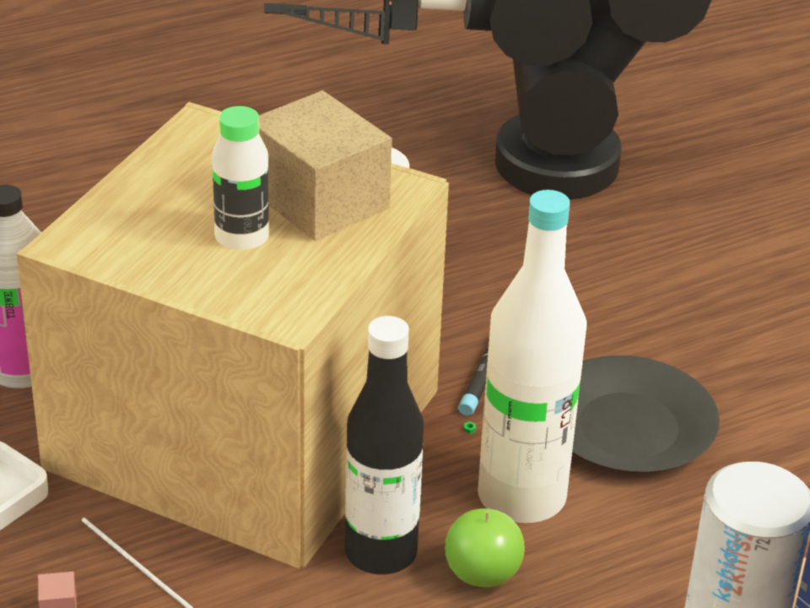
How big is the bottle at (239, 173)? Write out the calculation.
Physical span ≈ 11.6 cm
Edges: (238, 106), (242, 249)
Span in pixels = √((242 - 238)² + (249 - 106)²) = 143 px
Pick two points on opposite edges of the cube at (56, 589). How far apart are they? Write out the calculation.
Physical span ≈ 2.9 cm
Edges: (38, 589), (75, 589)
Span in pixels = 75 - 38 = 37 px
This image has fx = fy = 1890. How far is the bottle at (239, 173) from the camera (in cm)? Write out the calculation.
Distance = focal length × physical span / span in pixels = 1890 × 11.6 / 143 = 153.3 cm
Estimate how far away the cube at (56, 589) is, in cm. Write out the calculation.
Distance = focal length × physical span / span in pixels = 1890 × 2.9 / 37 = 148.1 cm
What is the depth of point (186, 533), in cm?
156.6
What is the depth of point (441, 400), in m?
1.710
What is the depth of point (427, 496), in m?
1.611
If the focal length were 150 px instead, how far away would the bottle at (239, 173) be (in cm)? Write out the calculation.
Distance = focal length × physical span / span in pixels = 150 × 11.6 / 143 = 12.2 cm
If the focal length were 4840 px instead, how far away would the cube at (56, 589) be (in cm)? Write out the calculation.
Distance = focal length × physical span / span in pixels = 4840 × 2.9 / 37 = 379.4 cm
